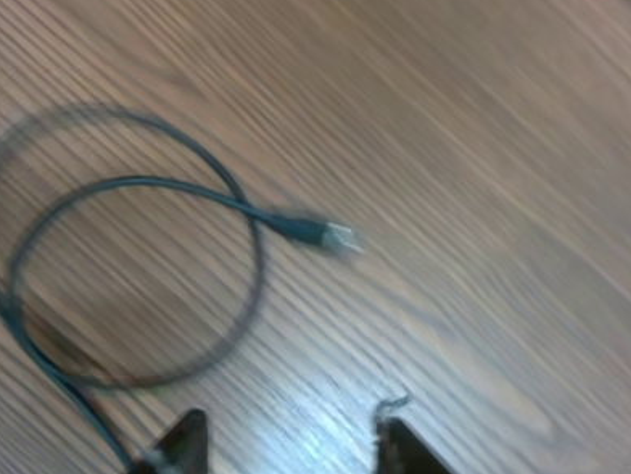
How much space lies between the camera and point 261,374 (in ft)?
0.81

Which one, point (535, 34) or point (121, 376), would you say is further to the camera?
point (535, 34)

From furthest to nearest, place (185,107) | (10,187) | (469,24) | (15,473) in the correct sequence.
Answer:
1. (469,24)
2. (185,107)
3. (10,187)
4. (15,473)

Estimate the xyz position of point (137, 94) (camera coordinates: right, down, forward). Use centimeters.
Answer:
(-9.0, -7.2, 26.3)

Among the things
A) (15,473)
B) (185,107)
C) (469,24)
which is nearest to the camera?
(15,473)

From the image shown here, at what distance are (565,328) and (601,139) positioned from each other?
0.12 metres

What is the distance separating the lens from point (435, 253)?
28.2cm

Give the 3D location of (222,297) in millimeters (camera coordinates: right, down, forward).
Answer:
(-45, 29, 251)

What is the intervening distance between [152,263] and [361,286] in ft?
0.34

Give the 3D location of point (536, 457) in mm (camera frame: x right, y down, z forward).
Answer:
(115, 115, 271)

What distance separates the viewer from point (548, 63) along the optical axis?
12.82 inches

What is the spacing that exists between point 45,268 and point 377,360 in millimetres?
164

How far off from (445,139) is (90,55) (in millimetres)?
192

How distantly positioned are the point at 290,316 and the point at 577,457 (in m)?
0.17

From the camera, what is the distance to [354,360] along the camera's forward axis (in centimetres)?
25.9

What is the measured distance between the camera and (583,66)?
33.2cm

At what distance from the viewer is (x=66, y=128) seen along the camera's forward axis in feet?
0.82

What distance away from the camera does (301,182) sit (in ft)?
0.90

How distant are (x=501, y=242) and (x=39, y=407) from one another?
245mm

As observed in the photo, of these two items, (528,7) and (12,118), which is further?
(528,7)

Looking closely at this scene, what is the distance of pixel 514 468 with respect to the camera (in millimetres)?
267

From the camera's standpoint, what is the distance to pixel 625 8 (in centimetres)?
35.0

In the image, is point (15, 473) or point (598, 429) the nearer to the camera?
point (15, 473)
